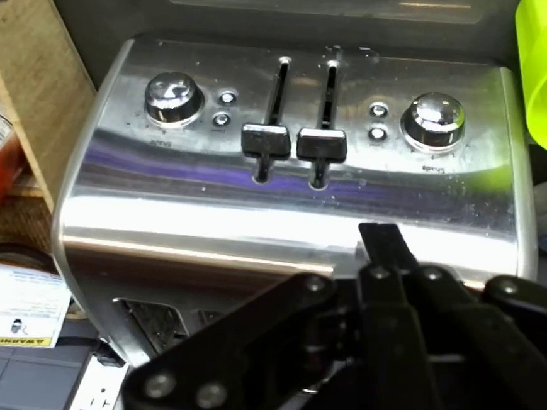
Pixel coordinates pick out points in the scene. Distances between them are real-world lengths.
Pixel column 455, row 32 lies at a distance from pixel column 347, row 119 of about 13 cm.
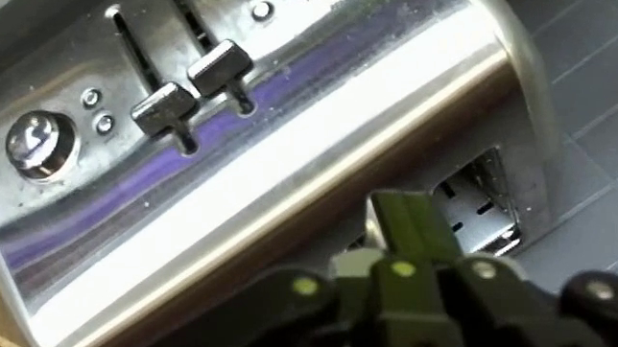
Pixel column 500, row 284 lies at a distance from pixel column 269, row 183 of about 21 cm.
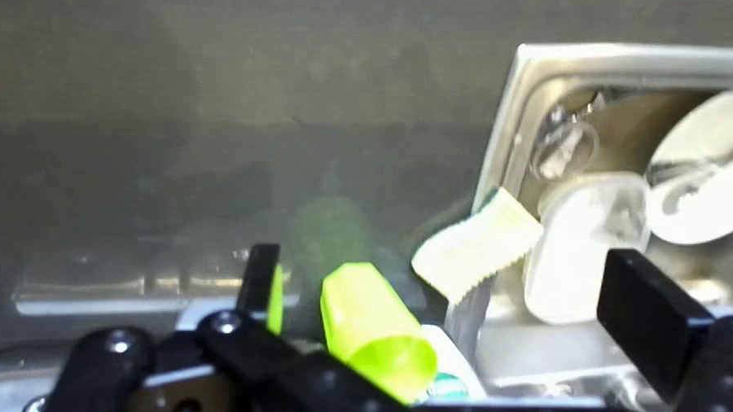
Pixel column 100, row 146 lies at a distance from pixel column 91, row 38 of about 8 cm.
